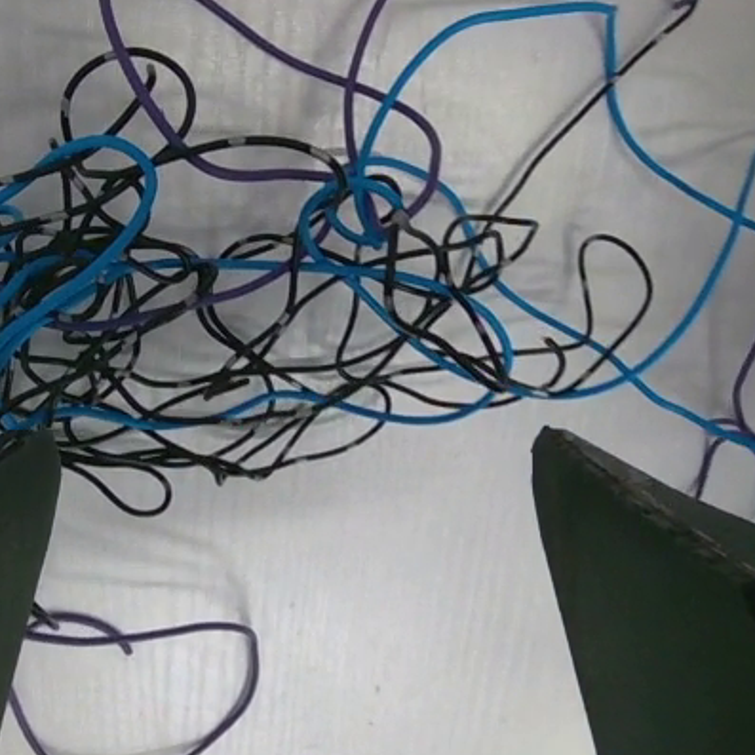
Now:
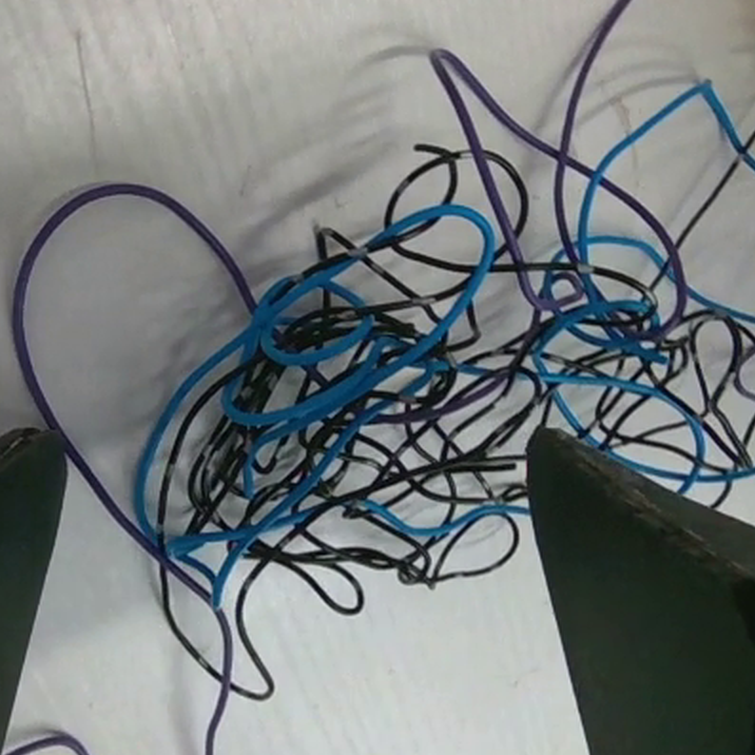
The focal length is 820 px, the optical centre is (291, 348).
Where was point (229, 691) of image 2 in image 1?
hidden
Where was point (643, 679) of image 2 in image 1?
on the gripper
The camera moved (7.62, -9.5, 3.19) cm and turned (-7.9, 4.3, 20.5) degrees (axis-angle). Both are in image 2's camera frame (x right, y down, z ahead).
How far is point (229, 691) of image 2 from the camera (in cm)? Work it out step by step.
Same point in image 1: hidden, so can't triangulate
Depth ≈ 20.1 cm
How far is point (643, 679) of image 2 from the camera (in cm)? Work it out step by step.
Same point in image 1: it moves with the camera, so can't triangulate
Depth ≈ 9.7 cm
